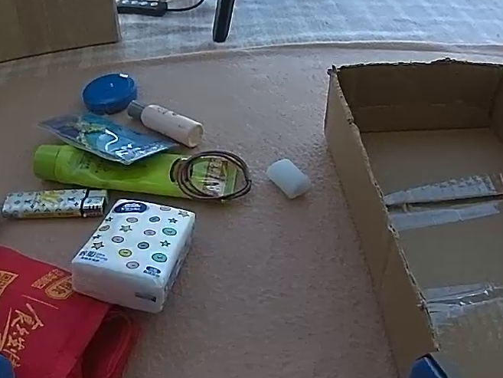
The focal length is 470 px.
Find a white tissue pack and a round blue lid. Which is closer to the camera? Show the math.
White tissue pack: pixel (129, 264), depth ≈ 25.6 cm
Round blue lid: pixel (112, 91), depth ≈ 41.5 cm
Depths: 25.6 < 41.5
Closer to the camera: white tissue pack
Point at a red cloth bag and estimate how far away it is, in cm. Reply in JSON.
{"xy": [69, 343], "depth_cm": 23.6}
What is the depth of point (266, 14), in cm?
52.3
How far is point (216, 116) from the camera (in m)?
0.40
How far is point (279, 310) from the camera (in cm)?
28.0
